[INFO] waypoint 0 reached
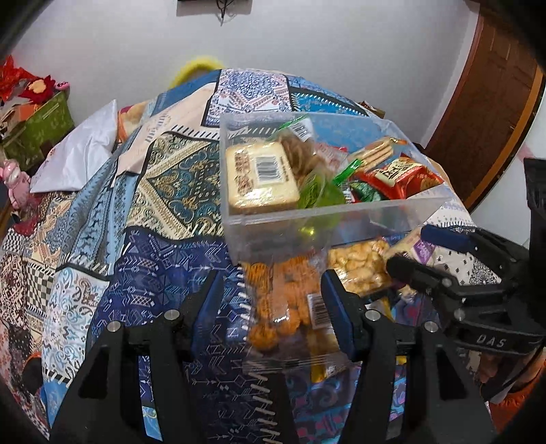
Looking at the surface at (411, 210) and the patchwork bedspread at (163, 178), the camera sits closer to the surface at (411, 210).
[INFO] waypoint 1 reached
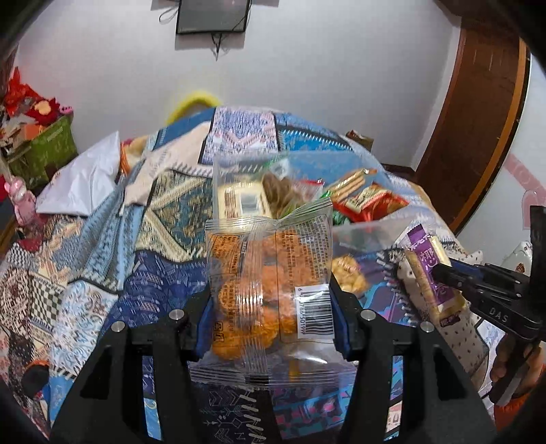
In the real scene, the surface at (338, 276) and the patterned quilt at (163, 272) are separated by 7.9 inches, point to point.
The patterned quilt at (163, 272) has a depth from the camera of 8.8 inches.
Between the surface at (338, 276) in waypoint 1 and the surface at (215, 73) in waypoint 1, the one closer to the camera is the surface at (338, 276) in waypoint 1.
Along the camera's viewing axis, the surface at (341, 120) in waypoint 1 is 55.6 inches out.
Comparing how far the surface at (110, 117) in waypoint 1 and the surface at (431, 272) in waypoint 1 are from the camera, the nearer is the surface at (431, 272) in waypoint 1.
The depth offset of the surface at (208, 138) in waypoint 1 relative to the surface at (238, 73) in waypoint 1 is -24.8 inches.
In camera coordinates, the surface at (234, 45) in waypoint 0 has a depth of 34.6 inches.
